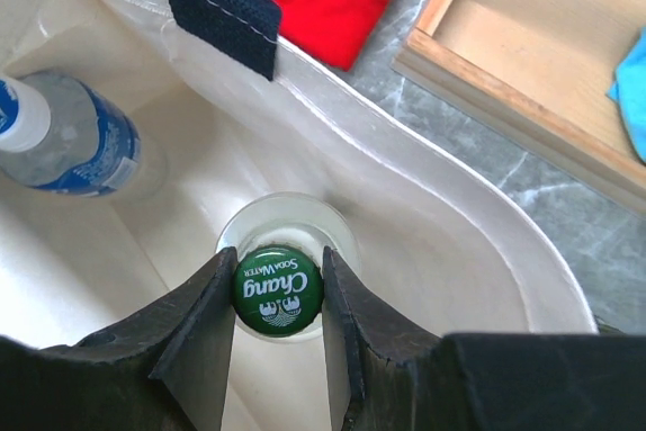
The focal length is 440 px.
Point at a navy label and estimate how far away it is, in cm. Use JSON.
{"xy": [111, 167], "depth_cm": 25.2}
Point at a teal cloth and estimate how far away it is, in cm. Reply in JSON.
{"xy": [627, 91], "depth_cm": 40.4}
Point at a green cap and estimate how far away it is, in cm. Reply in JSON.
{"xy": [277, 280], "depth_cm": 11.6}
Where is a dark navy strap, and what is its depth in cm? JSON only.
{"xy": [226, 12], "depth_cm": 13.3}
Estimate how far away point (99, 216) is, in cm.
35.7
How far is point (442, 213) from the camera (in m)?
0.170
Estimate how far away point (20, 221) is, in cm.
22.2
